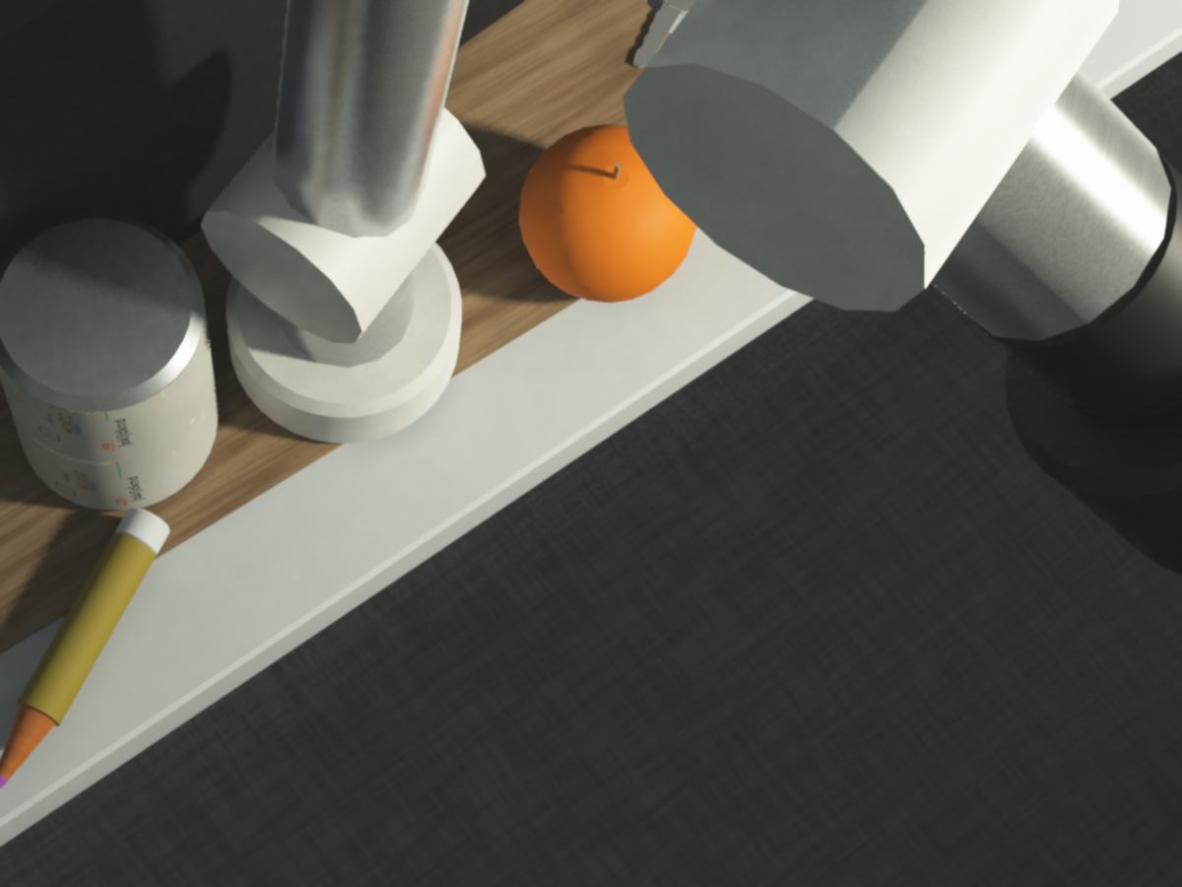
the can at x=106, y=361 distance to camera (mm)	903
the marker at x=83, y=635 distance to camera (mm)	964
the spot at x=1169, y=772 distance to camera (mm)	1815
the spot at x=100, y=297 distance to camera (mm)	911
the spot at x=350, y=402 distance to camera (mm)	986
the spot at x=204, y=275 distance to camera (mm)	1037
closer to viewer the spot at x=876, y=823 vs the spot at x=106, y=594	spot at x=106, y=594
